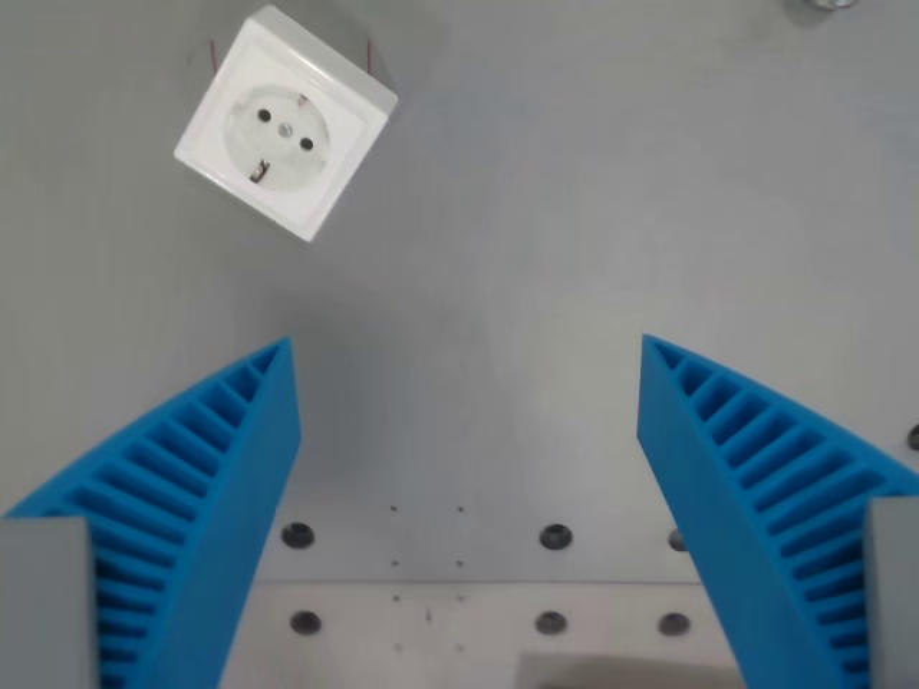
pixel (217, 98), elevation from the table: 4.9 cm
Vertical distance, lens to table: 38.6 cm
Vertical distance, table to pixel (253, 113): 3.6 cm
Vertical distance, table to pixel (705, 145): 0.0 cm
